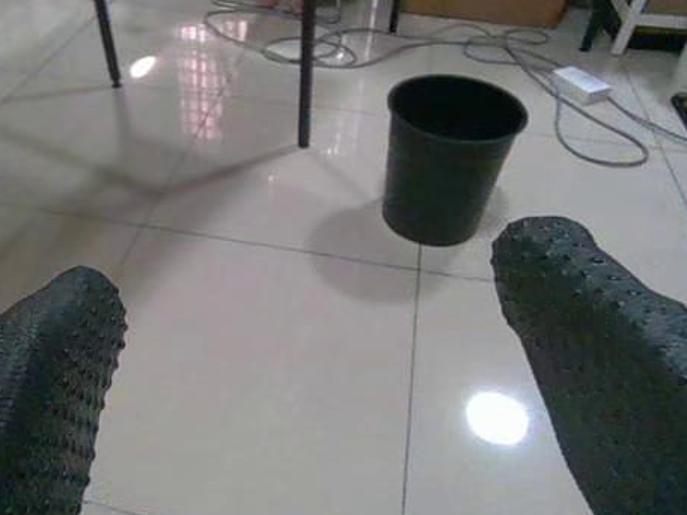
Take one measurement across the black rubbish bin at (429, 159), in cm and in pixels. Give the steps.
Physical size ~ 19.4 cm
Edge pixels: (387, 157), (501, 163)
Size in the image = sqrt((501 - 387)**2 + (163 - 157)**2) = 114 px
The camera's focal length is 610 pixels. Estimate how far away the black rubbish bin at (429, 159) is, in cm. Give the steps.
Depth = focal length * physical size / size in the image = 610 * 19.4 / 114 = 103.8 cm
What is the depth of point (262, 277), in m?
1.103
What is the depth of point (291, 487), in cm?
82.4
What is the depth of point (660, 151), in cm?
140.3
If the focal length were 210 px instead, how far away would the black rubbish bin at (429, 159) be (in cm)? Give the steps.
Depth = focal length * physical size / size in the image = 210 * 19.4 / 114 = 35.7 cm
